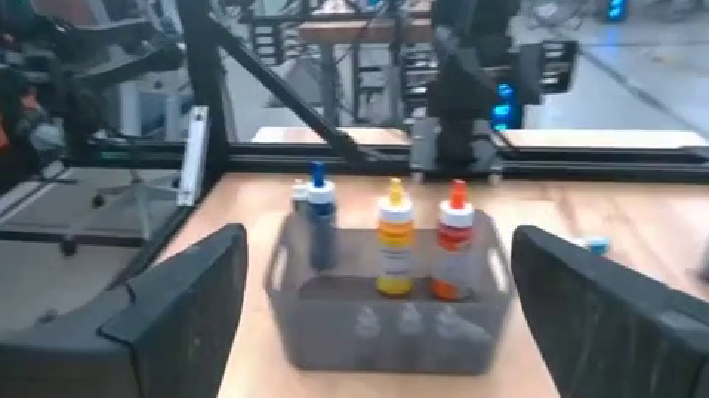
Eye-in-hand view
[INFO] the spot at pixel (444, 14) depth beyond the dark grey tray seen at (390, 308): 18.4 centimetres
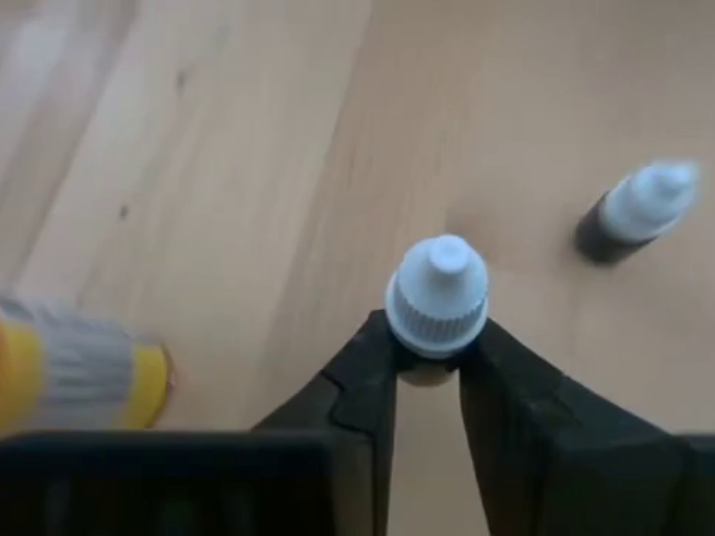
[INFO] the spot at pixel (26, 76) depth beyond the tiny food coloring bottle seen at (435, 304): 12.4 centimetres
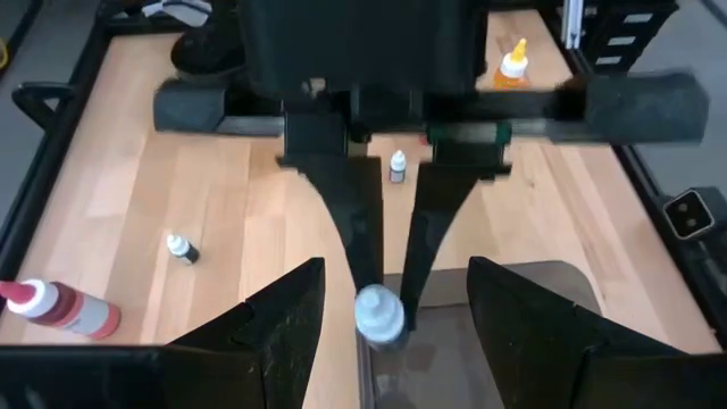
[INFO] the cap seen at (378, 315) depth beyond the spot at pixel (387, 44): 5.3 centimetres
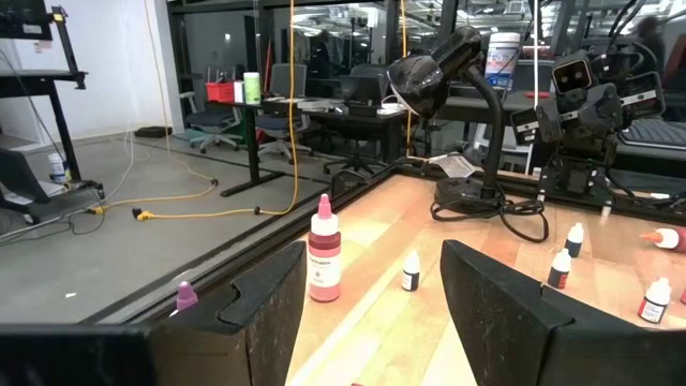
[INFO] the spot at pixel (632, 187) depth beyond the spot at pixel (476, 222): 19.7 centimetres
